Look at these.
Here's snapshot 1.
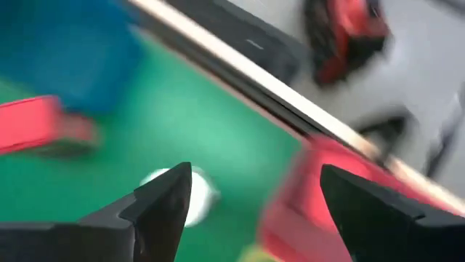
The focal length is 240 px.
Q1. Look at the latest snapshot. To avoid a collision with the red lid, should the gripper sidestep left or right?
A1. Right

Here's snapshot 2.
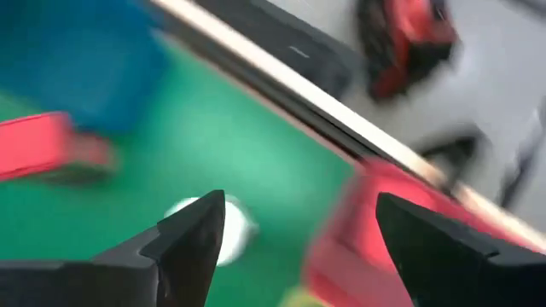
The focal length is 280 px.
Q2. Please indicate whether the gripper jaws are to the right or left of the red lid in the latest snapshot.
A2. Right

